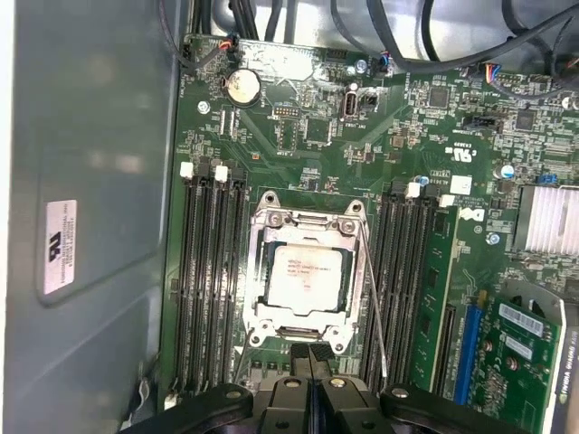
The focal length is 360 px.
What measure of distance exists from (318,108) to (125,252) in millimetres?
142

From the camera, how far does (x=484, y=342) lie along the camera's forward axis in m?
0.222

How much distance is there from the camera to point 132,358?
20.8 cm

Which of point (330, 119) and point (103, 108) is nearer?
point (103, 108)

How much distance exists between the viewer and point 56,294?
4.76 inches

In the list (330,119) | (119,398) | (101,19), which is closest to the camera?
(101,19)

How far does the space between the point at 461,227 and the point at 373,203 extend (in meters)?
0.062

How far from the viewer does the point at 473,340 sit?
9.21 inches

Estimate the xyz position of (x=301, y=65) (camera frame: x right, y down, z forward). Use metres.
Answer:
(0.009, -0.099, 0.224)

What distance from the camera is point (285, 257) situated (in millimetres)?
228

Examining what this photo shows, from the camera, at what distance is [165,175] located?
222mm

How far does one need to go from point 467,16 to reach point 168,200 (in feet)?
0.762

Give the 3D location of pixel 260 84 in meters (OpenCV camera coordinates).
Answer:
(-0.017, -0.085, 0.221)

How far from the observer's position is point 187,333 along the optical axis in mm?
238

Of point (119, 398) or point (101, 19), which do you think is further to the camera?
point (119, 398)

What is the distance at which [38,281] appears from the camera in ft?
0.362

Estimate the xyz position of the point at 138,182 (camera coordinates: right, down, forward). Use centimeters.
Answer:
(-7.6, -2.1, 18.3)

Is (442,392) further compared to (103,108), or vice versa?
(442,392)

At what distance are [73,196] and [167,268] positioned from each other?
0.382 feet

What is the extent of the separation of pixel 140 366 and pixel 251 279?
88mm

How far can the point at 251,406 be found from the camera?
10.4cm

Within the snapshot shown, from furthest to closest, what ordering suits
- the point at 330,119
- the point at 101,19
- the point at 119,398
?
the point at 330,119 > the point at 119,398 > the point at 101,19

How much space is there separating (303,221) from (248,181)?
0.044 metres
